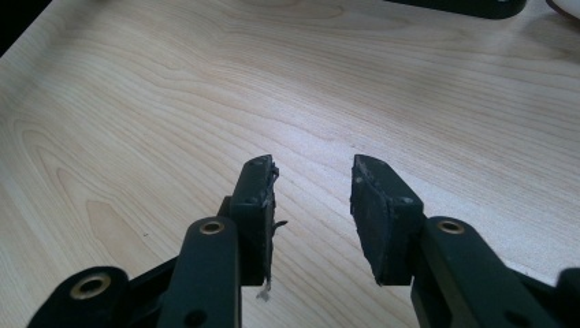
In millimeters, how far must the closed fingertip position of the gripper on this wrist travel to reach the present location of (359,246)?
59

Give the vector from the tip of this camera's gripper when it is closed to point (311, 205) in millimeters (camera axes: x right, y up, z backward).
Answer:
(3, -17, -55)

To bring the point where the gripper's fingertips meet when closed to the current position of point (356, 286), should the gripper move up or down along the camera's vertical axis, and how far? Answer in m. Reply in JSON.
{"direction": "down", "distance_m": 0.053}

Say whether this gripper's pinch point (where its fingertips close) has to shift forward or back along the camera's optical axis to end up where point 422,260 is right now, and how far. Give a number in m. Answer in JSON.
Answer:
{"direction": "back", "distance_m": 0.042}

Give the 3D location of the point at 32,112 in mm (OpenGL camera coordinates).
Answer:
(-272, 54, -312)

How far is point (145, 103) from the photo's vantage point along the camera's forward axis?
0.253 meters

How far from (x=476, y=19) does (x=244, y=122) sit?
158 millimetres

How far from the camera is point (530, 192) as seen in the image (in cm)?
13.5

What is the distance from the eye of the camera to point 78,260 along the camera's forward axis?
8.34 inches

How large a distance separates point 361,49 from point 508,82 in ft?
0.282

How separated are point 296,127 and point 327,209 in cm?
5.8

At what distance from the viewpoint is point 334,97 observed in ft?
0.624

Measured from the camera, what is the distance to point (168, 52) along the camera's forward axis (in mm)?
270

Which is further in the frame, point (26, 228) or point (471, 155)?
point (26, 228)

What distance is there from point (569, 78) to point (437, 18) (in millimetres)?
78

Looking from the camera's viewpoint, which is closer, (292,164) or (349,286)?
(349,286)

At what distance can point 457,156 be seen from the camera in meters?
0.151

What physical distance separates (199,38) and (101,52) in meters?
0.126

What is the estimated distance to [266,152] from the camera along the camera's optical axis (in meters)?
0.192

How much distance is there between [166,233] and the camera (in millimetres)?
194

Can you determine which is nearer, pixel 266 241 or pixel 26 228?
pixel 266 241

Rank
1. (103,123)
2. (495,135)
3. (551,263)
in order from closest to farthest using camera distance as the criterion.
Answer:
1. (551,263)
2. (495,135)
3. (103,123)

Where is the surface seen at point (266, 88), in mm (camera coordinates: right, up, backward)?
(-17, 54, -213)

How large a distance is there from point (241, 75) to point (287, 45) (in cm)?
4.2

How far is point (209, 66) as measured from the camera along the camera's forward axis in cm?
24.3

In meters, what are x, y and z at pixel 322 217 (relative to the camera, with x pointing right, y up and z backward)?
(0.018, -0.030, -0.163)

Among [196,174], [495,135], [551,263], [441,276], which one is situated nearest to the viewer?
[441,276]
